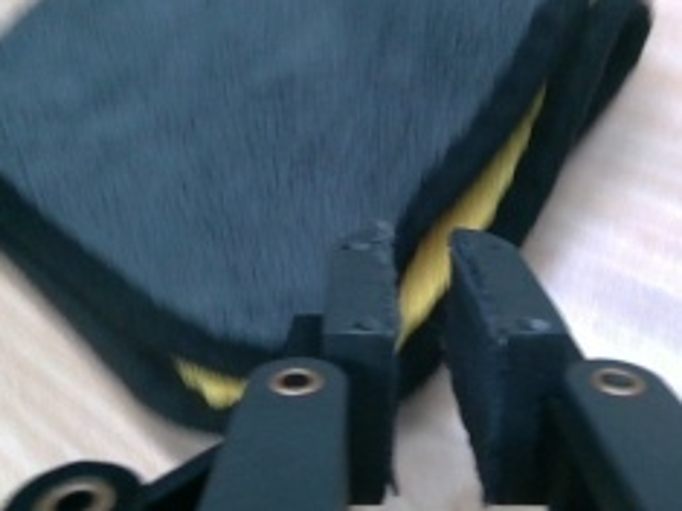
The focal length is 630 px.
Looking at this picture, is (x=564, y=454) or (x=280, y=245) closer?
(x=564, y=454)

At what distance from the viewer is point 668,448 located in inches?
2.26

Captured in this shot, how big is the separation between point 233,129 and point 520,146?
76 millimetres

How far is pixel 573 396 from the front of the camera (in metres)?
0.066

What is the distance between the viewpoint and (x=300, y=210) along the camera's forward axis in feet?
0.468

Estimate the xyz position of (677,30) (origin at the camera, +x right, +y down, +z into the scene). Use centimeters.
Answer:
(9.1, -6.1, 16.4)

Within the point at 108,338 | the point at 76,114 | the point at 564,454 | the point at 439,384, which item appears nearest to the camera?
the point at 564,454

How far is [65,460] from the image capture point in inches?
6.12

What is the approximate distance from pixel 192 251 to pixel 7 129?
0.093 metres

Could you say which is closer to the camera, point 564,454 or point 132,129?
point 564,454

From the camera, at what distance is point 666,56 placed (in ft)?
0.528

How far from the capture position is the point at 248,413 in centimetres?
6.5

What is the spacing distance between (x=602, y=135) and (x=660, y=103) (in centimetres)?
1.7

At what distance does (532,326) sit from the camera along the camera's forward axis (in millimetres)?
72

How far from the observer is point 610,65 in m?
0.160

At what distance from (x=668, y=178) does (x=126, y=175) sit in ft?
0.453

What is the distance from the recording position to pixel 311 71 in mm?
168

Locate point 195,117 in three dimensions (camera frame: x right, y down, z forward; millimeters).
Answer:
(-40, -38, 175)

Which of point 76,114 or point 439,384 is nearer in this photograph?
point 439,384

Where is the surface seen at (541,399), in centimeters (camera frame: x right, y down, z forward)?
(2.3, 1.7, 7.2)

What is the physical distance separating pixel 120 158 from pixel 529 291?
0.134 meters

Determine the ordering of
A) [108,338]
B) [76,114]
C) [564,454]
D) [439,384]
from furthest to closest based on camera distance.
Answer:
[76,114] → [108,338] → [439,384] → [564,454]
